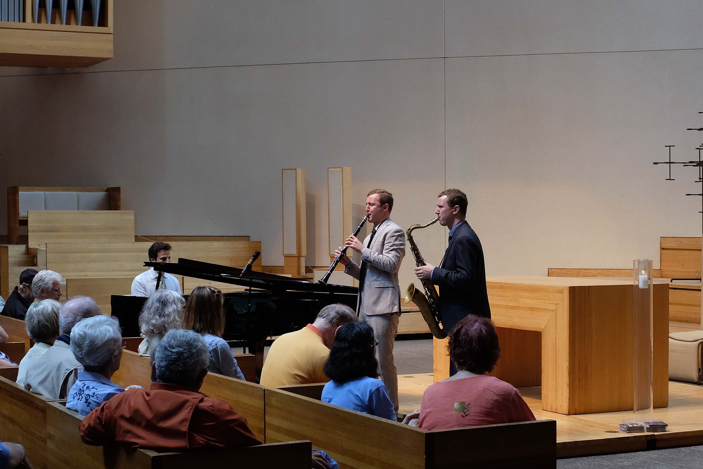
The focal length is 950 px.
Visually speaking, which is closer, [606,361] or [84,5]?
[606,361]

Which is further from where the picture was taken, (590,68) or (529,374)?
(590,68)

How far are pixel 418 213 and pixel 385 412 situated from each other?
6.93m

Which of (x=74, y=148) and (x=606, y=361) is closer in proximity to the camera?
(x=606, y=361)

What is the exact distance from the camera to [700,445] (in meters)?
4.83

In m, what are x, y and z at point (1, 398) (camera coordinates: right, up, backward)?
(-1.34, -0.63, -3.69)

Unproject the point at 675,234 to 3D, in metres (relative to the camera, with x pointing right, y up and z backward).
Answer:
(3.33, 0.00, -9.71)

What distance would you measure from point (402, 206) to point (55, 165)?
388cm

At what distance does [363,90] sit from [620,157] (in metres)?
2.79

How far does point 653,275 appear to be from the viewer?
988 centimetres

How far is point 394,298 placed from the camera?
5.15 m

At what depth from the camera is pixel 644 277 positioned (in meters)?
4.85

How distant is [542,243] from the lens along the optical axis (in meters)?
9.97

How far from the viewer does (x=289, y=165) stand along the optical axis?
10306mm

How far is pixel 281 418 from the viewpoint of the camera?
3.41 metres

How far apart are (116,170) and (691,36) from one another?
6.23 m

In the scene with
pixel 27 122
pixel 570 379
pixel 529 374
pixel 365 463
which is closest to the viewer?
pixel 365 463

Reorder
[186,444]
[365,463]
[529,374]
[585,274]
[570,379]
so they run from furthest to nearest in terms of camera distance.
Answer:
[585,274] → [529,374] → [570,379] → [365,463] → [186,444]

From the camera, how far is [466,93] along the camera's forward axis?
1007cm

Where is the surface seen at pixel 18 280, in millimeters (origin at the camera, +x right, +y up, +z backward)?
(-2862, -395, -8292)

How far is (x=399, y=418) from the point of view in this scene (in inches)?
146

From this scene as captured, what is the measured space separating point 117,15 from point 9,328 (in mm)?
5404

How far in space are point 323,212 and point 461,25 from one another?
2.44 m
